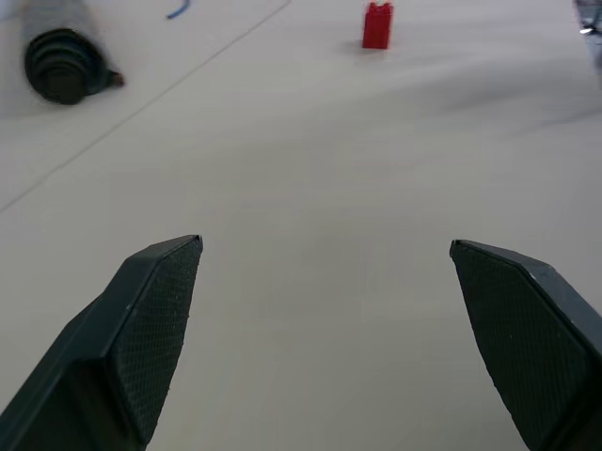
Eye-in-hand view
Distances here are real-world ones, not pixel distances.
### Distance, pixel (15,210) to pixel (60,34)?
0.189 metres

### Estimate how far pixel (10,200) lies from pixel (45,54) in the physical scene.
0.155 metres

### What's the camera's distance to pixel (163,315)?
0.072 metres

### From the camera's point of view, which is nearer: pixel (45,54) or pixel (133,381)?
pixel (133,381)

